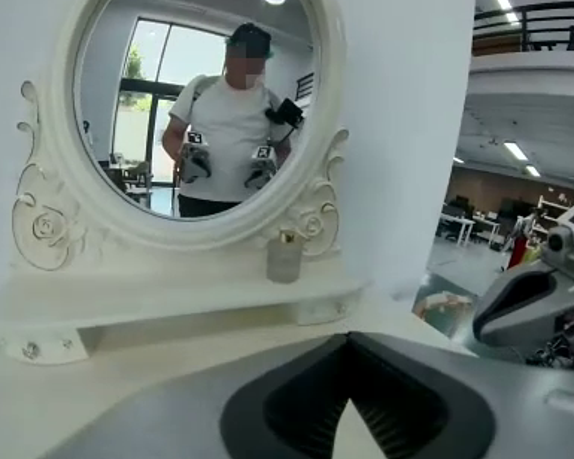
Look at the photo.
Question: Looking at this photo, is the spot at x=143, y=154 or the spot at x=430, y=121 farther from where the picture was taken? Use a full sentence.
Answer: Out of the spot at x=143, y=154 and the spot at x=430, y=121, the one further from the camera is the spot at x=430, y=121.

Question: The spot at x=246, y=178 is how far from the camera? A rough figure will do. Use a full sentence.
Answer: Seen from the camera, the spot at x=246, y=178 lies at a depth of 476 millimetres.

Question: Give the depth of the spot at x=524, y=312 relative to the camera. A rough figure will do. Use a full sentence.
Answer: In this image, the depth of the spot at x=524, y=312 is roughly 96 millimetres.

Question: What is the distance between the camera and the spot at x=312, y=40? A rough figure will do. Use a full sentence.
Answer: Measured from the camera, the spot at x=312, y=40 is 425 millimetres away.

